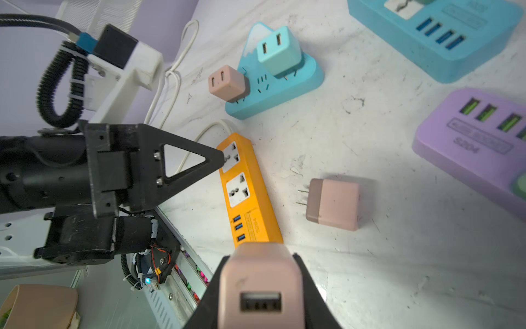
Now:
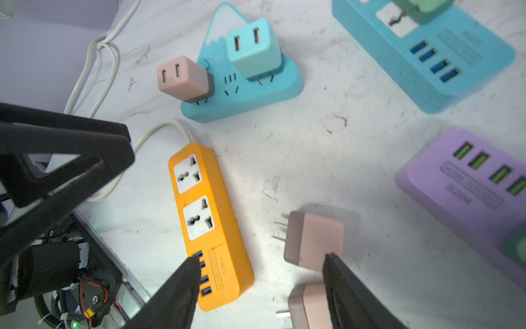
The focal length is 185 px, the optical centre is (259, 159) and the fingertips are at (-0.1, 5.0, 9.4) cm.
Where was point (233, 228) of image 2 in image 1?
[264, 196]
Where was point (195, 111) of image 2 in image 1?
[235, 108]
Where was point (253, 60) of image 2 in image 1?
[277, 58]
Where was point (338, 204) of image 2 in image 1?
[357, 173]
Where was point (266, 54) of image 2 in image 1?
[287, 52]
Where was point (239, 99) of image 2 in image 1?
[269, 94]
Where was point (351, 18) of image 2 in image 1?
[365, 13]
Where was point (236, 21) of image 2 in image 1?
[266, 34]
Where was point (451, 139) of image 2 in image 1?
[457, 97]
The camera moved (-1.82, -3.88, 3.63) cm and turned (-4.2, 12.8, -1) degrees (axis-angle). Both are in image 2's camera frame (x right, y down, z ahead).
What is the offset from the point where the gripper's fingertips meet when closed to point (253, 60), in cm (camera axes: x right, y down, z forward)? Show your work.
Match in image 1: (277, 58)
Lens distortion: small, but non-square pixels can throw off triangulation
Depth: about 16.1 cm
Right of the camera: about -0.6 cm
Down from the camera: about -8.1 cm
From the fingertips = (right, down, depth) - fingertips = (-0.6, -8.1, 16.1) - (-0.1, 5.0, 9.4) = (-0.5, -13.1, 6.7) cm
Between the fingers? no
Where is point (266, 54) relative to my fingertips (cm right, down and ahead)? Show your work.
Match in image 1: (287, 52)
Lens distortion: small, but non-square pixels can throw off triangulation
Depth: about 15.6 cm
Right of the camera: about 0.5 cm
Down from the camera: about -8.2 cm
From the fingertips = (right, down, depth) - fingertips = (0.5, -8.2, 15.6) - (-0.1, 5.0, 9.4) = (0.6, -13.2, 6.2) cm
Between the fingers? no
